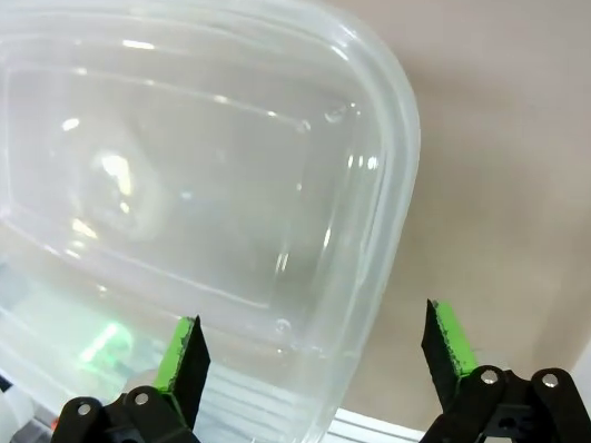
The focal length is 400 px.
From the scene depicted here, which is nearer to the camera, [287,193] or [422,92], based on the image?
[422,92]

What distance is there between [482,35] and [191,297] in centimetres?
21.6

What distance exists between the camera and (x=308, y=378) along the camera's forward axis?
24.2 centimetres

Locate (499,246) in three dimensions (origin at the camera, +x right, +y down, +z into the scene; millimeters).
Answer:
(99, 12, 180)

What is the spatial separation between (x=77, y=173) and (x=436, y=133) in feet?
0.71

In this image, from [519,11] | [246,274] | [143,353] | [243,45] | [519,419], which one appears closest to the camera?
[519,419]

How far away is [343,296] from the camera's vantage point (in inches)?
8.43

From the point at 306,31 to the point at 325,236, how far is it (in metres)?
0.10

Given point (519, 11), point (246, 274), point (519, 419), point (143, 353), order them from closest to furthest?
point (519, 419), point (519, 11), point (246, 274), point (143, 353)

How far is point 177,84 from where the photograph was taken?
0.648 feet

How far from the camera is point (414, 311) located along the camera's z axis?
8.09 inches

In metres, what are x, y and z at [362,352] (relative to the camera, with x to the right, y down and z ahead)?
(0.039, 0.076, 0.224)

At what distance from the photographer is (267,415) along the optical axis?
266mm

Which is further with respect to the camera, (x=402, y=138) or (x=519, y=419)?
(x=402, y=138)

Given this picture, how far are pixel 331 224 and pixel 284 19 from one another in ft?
0.34

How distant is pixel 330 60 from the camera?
173mm

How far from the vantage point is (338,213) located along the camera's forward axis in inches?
7.80

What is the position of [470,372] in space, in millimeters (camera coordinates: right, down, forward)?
(48, 41, 98)

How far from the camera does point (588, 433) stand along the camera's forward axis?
0.07 metres

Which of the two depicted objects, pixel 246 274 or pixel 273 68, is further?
pixel 246 274

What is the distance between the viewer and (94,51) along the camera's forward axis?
20.4cm

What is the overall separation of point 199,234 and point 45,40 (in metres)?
0.17

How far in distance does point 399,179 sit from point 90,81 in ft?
0.61
